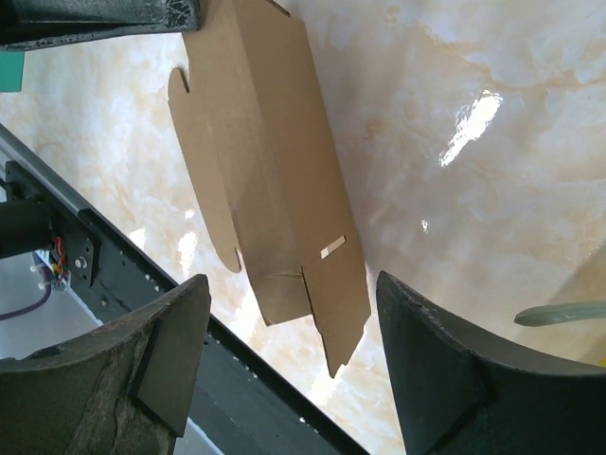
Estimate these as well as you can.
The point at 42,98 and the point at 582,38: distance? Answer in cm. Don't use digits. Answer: Forty-eight centimetres.
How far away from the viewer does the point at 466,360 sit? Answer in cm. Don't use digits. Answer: Seven centimetres.
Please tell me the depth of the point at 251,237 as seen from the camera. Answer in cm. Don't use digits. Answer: Seventeen centimetres.
